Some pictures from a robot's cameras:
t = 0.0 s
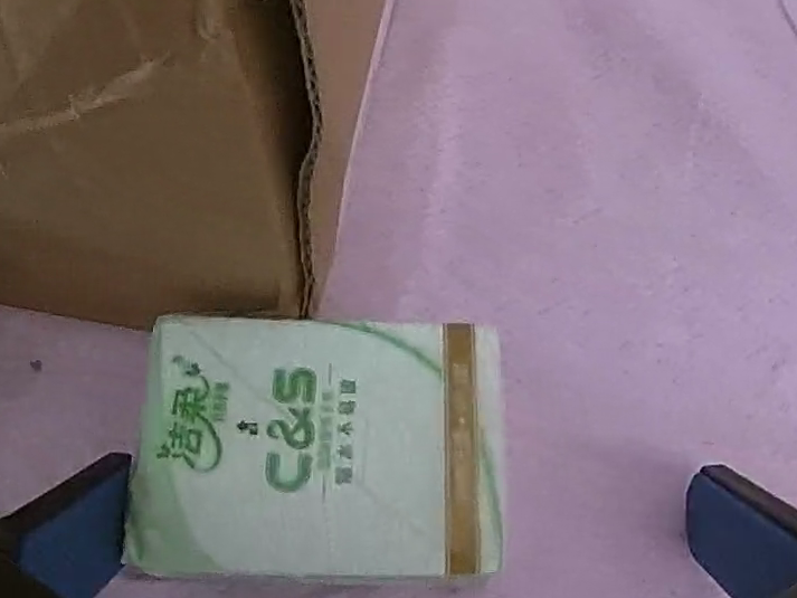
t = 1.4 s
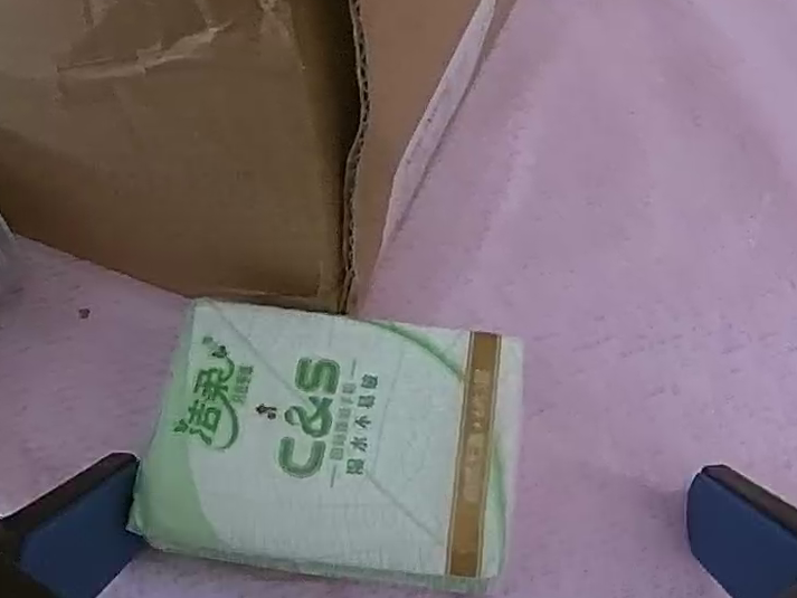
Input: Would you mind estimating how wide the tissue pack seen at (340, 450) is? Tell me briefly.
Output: Best guess: 6.0 centimeters.
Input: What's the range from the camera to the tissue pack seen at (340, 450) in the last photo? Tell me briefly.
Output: Looks like 13.2 centimeters.
